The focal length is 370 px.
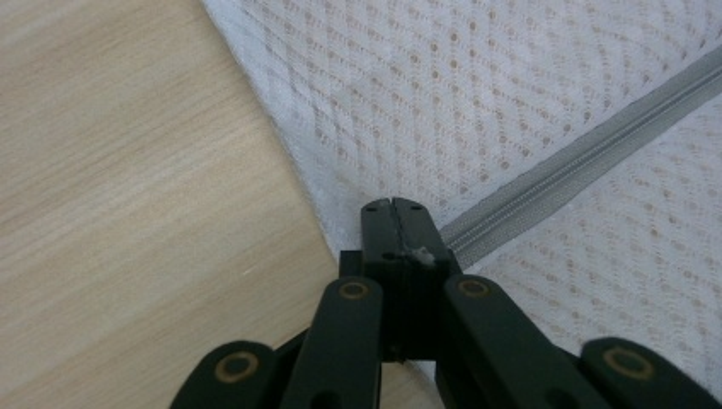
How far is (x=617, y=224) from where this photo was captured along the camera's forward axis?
12.6 cm

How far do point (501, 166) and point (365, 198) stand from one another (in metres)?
0.05

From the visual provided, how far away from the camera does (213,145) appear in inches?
4.39

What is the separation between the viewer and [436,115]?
0.12 meters

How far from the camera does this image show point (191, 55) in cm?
11.2

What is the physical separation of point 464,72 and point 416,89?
1.8 cm

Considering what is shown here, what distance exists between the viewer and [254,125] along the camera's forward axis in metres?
0.11

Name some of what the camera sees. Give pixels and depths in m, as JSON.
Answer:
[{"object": "zipper", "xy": [579, 154], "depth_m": 0.126}]

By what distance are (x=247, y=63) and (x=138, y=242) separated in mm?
63

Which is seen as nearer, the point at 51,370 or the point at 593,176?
the point at 51,370

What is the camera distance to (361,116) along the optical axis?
0.390ft

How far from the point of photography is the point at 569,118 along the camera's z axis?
0.412 feet

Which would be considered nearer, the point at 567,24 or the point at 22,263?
the point at 22,263

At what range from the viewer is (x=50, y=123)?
0.11 meters

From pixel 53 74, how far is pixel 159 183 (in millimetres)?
45

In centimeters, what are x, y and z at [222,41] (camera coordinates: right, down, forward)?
(-4.3, -5.0, 11.4)

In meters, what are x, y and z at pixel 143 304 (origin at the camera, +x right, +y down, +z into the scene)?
(-0.063, 0.029, 0.107)
